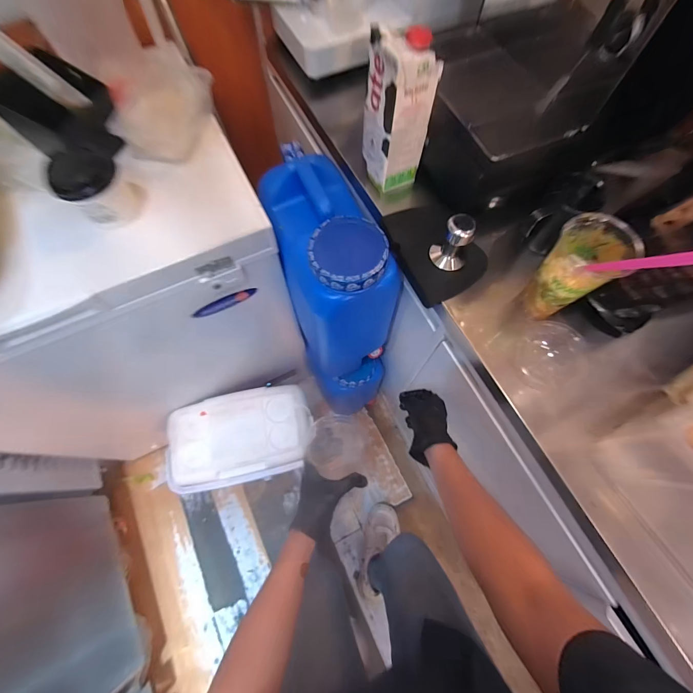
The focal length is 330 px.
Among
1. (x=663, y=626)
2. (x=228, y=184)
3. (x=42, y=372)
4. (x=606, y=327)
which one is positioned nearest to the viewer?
(x=663, y=626)

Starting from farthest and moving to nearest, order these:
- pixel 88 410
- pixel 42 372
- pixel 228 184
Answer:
pixel 88 410 → pixel 42 372 → pixel 228 184

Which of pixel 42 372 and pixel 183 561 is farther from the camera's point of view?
pixel 183 561

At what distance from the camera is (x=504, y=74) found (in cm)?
53.1

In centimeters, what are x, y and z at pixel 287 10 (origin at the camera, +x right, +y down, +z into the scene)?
(-11.4, -64.9, 63.5)

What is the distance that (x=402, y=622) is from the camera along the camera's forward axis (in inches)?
21.20

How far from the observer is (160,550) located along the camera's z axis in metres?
1.044

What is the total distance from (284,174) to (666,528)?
0.703 meters

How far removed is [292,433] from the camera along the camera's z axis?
2.924 feet

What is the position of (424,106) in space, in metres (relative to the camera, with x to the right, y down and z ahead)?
(0.110, -0.337, 0.462)

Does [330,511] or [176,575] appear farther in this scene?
[176,575]

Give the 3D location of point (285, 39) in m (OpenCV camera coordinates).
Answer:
(-0.124, -0.622, 0.666)

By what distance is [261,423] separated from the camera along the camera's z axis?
89.2cm

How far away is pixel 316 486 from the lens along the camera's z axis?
498 millimetres

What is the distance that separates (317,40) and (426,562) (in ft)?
3.210

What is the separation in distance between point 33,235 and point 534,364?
757 millimetres

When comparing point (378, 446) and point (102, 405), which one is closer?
point (102, 405)

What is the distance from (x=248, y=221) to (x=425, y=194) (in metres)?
0.307

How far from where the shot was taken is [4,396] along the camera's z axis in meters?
0.692

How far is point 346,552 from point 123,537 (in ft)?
2.329

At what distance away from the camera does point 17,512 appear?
72.4cm

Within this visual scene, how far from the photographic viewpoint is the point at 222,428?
34.89 inches

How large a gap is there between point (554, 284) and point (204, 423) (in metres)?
0.852
